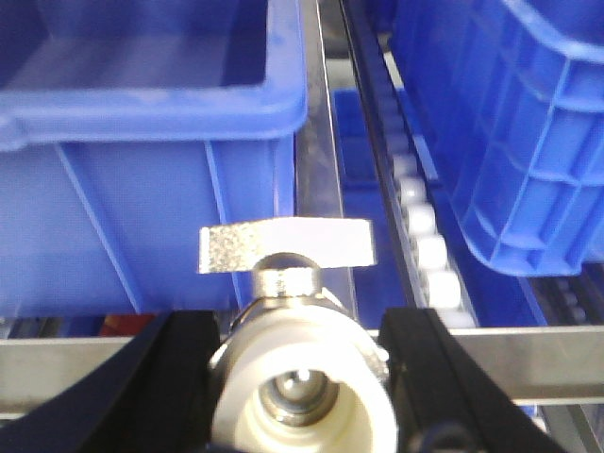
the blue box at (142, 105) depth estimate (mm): 195
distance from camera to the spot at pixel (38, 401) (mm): 322
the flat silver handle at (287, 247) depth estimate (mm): 111
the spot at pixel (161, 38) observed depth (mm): 614
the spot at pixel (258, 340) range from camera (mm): 93
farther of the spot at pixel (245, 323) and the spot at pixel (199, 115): spot at pixel (199, 115)
